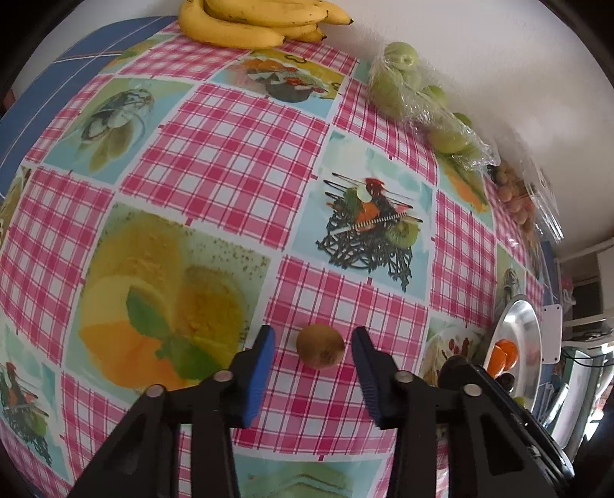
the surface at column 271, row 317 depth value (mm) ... 134
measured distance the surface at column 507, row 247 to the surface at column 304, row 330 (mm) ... 315
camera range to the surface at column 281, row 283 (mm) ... 140
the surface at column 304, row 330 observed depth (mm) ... 134
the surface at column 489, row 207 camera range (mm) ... 250
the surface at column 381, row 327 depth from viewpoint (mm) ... 157
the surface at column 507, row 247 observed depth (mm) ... 251
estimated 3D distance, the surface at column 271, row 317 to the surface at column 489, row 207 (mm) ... 315
